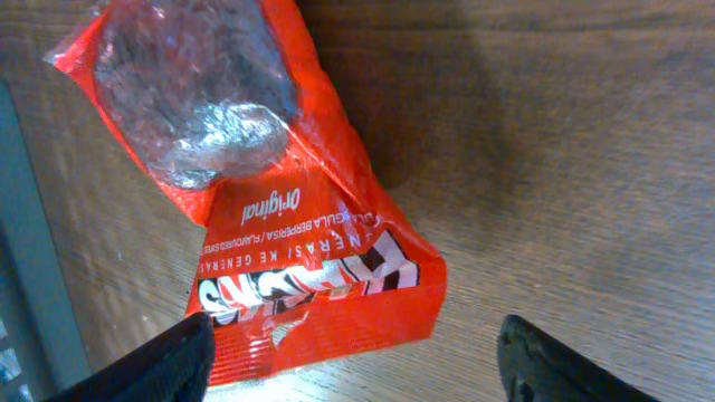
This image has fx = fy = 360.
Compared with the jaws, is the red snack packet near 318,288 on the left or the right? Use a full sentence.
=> In this image, the red snack packet near 318,288 sits on the gripper's left.
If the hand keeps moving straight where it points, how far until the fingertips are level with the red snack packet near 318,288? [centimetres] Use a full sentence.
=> The approach-axis offset between the TCP and the red snack packet near 318,288 is 1.3 centimeters.
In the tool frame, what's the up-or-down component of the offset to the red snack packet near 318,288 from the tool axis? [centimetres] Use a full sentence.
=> The TCP, moving up or down in the tool frame to center on the red snack packet near 318,288, needs to go 0.4 centimeters up.
